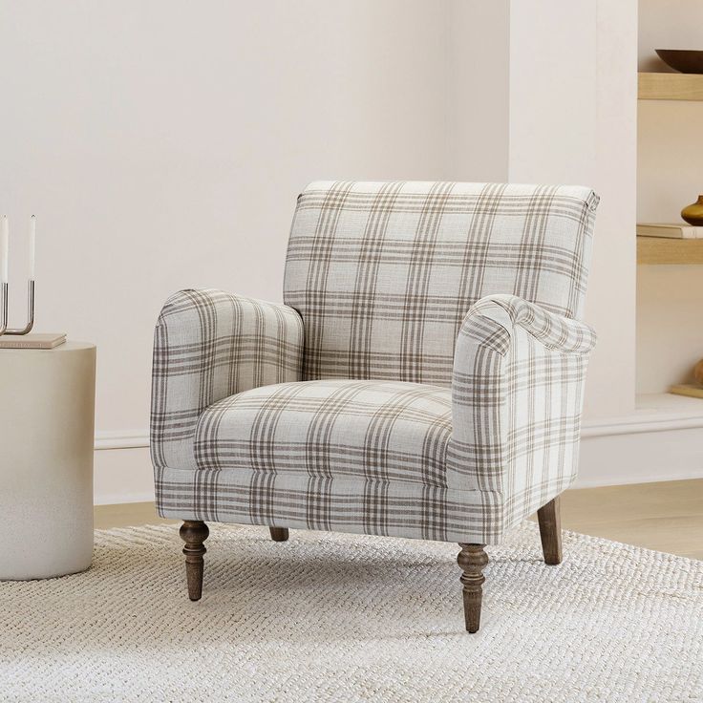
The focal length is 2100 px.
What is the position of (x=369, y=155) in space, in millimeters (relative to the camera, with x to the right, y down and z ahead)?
(54, -596, 6381)

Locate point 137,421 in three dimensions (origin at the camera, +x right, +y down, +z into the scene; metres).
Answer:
(-0.61, 0.20, 6.00)

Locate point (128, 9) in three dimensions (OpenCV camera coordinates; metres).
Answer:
(-0.61, -0.94, 5.79)

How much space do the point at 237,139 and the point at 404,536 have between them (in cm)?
257

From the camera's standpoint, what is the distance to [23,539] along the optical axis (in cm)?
425

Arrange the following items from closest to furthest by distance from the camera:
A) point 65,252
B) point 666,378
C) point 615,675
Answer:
point 615,675
point 65,252
point 666,378

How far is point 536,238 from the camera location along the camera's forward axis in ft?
14.3

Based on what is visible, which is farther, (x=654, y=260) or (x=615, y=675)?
(x=654, y=260)

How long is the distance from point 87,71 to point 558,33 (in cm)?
140

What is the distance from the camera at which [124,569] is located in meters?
4.43

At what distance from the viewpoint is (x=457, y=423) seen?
358cm

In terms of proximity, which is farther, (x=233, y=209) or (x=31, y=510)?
(x=233, y=209)

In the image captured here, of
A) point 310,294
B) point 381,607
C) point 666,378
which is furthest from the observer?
point 666,378

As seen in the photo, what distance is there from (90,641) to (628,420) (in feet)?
10.4

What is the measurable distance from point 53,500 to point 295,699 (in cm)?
127

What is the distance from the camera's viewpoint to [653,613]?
12.9ft

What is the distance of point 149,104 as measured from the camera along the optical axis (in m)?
5.87

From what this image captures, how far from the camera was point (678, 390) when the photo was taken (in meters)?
7.20

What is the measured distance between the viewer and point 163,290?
19.6 ft

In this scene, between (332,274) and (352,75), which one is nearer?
(332,274)

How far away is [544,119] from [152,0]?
1.21 m

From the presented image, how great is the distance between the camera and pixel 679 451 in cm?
663

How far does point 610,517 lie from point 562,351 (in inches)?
63.7
